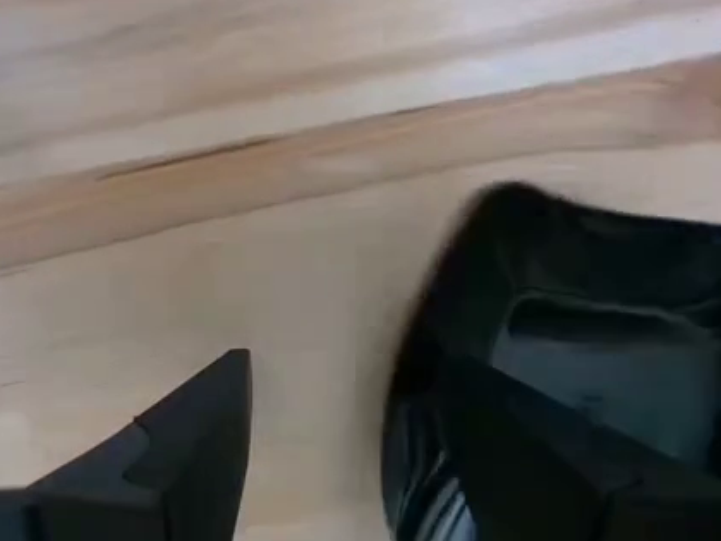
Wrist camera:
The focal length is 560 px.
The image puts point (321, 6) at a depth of 9.3 cm.
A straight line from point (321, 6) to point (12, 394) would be 9.8 cm long.
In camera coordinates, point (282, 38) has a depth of 9.4 cm.
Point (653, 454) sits 7.1 cm from the camera.
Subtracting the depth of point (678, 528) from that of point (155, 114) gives 4.3 cm.
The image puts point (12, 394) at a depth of 10.9 cm.
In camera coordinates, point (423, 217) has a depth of 11.3 cm.
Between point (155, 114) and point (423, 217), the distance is 5.4 cm.
